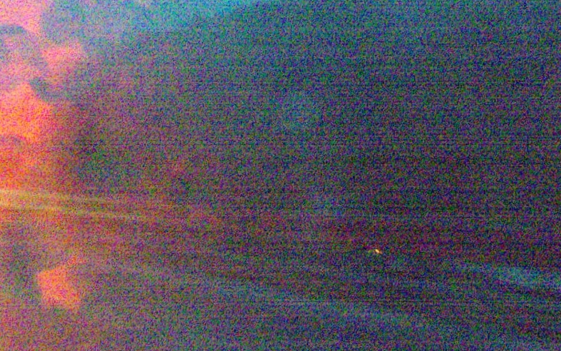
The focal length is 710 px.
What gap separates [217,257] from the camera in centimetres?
2357

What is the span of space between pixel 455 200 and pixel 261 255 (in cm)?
700

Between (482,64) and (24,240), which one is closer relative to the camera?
(24,240)

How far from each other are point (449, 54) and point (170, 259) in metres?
37.3

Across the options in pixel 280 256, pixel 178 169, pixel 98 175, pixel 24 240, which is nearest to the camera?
pixel 24 240

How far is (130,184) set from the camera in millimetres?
41977

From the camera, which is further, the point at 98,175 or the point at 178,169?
the point at 98,175

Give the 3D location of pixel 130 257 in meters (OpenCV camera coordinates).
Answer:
(-4.96, 2.62, 24.50)

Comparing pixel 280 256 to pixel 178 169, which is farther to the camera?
pixel 178 169

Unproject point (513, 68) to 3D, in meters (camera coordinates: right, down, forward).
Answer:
(18.22, -8.10, 53.82)

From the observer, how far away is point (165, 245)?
26.7 metres

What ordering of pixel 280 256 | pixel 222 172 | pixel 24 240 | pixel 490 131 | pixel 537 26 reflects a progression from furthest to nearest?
1. pixel 537 26
2. pixel 490 131
3. pixel 222 172
4. pixel 280 256
5. pixel 24 240

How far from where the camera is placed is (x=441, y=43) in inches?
2158

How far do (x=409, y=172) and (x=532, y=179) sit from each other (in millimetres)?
5522

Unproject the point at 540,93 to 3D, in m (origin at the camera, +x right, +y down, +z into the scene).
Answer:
(23.32, -7.13, 61.61)

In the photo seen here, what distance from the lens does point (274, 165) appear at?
31.5 m

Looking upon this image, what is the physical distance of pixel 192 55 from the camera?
2.87m

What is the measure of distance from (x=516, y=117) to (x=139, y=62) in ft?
172

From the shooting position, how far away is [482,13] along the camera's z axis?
57008mm

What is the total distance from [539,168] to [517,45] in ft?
116

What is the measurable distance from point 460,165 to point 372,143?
3985 mm

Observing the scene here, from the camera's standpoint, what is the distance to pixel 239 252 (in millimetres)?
23890

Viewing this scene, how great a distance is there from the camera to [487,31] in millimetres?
56528
